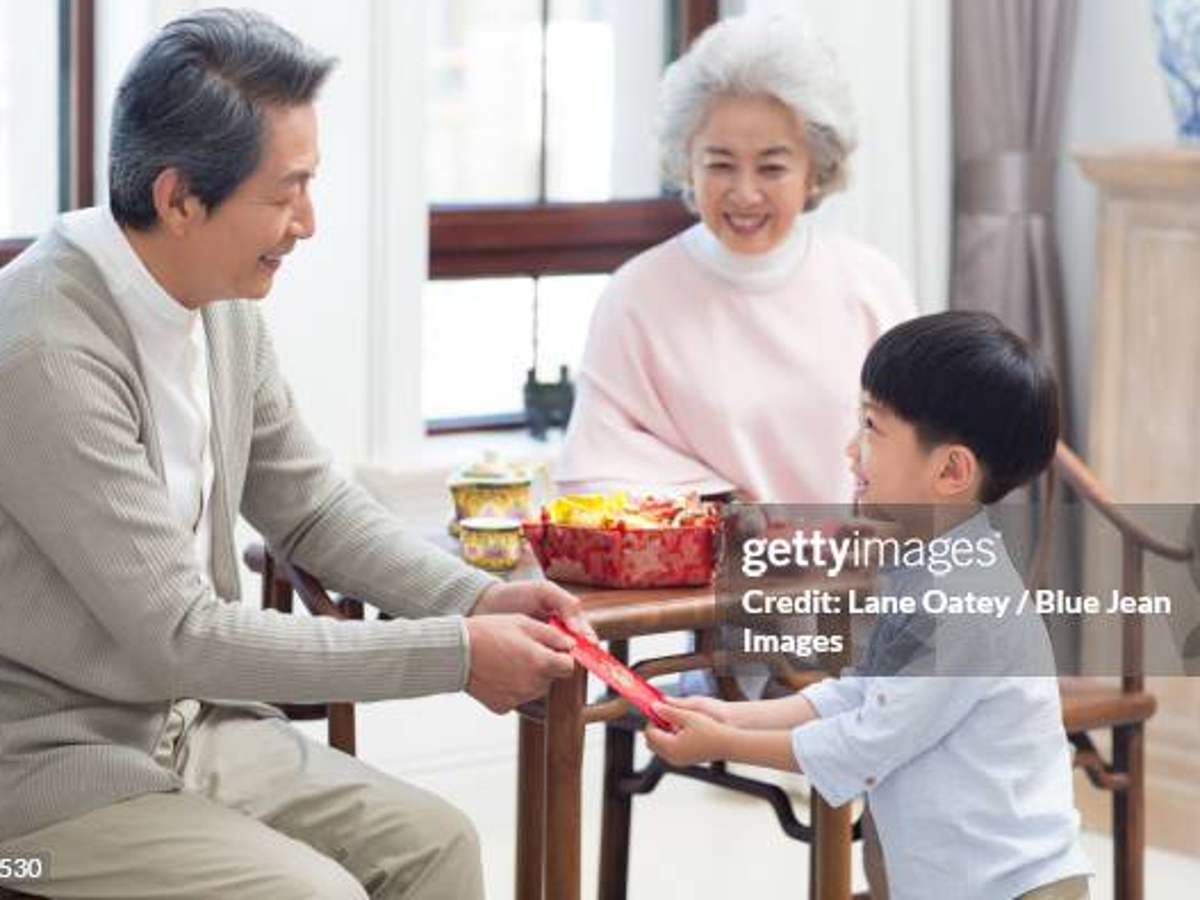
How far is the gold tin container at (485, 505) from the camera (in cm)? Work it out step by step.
Edges: (451, 505), (530, 505)
Physical size ≈ 10.3 cm
Size in pixels = 530 − 451 = 79 px
Focal length ≈ 3350 px
Depth = focal length × physical size / size in pixels = 3350 × 10.3 / 79 = 436.8 cm
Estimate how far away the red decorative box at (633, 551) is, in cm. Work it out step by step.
Edges: (532, 551), (717, 554)
Physical size ≈ 22.7 cm
Size in pixels = √((717 − 532)² + (554 − 551)²) = 185 px
Depth = focal length × physical size / size in pixels = 3350 × 22.7 / 185 = 411.1 cm
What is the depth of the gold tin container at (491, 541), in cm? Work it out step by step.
Edges: (458, 542), (524, 542)
Physical size ≈ 8.4 cm
Size in pixels = 524 − 458 = 66 px
Depth = focal length × physical size / size in pixels = 3350 × 8.4 / 66 = 426.4 cm
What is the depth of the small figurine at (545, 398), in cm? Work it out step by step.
Edges: (534, 367), (534, 437)
Physical size ≈ 13.8 cm
Size in pixels = 437 − 367 = 70 px
Depth = focal length × physical size / size in pixels = 3350 × 13.8 / 70 = 660.4 cm
